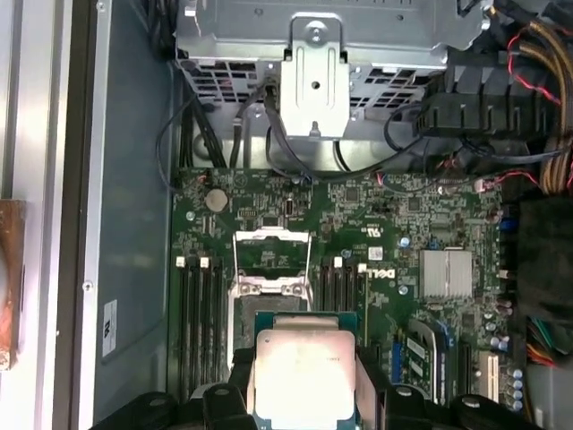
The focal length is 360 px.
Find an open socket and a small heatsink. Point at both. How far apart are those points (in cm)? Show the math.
Open socket: pixel (271, 260), depth ≈ 32.1 cm
Small heatsink: pixel (445, 273), depth ≈ 31.6 cm
Offset in the image plane ≈ 15.6 cm
Depth offset = 32.1 - 31.6 = 0.5 cm
Total distance = √(offset in the image plane² + depth offset²) = √(15.6² + 0.5²) = 15.6 cm
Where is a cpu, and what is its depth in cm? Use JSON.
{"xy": [305, 368], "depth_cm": 14.9}
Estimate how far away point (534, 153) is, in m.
0.29
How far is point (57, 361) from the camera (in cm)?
16.6
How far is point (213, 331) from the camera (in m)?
0.31
